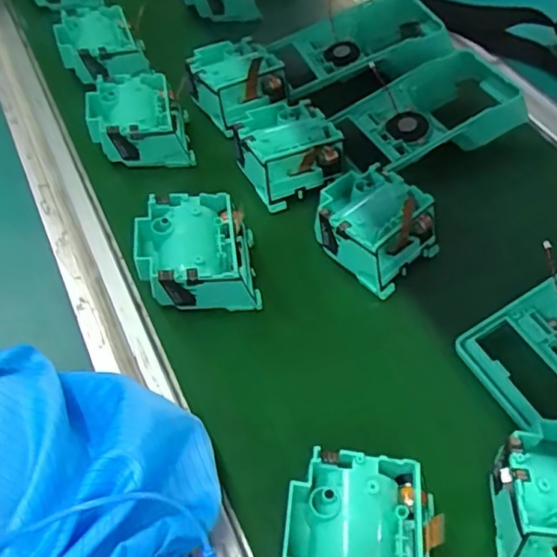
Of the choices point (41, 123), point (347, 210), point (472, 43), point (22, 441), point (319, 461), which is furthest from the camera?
point (472, 43)

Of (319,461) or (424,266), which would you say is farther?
(424,266)

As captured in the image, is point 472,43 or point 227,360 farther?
point 472,43

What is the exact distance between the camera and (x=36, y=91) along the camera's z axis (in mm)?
553

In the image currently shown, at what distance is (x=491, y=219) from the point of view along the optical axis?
49.9cm

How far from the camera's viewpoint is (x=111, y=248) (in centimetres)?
43.1

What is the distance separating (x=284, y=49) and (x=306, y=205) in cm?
20.5

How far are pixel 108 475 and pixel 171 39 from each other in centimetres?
68.9

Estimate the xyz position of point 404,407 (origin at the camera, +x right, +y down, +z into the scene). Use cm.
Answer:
(7.9, 8.1, 37.3)

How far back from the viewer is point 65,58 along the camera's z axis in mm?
571

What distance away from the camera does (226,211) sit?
419 mm

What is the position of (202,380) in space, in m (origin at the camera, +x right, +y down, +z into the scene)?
(-0.048, 0.064, 0.373)

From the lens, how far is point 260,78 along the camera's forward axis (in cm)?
53.7

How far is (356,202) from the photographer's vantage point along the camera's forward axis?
43.8 centimetres

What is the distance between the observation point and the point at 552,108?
58.5cm

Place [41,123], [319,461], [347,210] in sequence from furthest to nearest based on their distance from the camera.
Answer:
[41,123]
[347,210]
[319,461]

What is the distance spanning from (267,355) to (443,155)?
247 mm

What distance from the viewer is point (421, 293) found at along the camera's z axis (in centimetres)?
43.1

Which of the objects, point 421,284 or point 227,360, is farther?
point 421,284

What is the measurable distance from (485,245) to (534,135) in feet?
0.50

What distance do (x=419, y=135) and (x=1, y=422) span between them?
39.3 cm

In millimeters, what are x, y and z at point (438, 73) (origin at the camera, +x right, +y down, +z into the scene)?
(145, -186, 540)

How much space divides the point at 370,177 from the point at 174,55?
492 mm
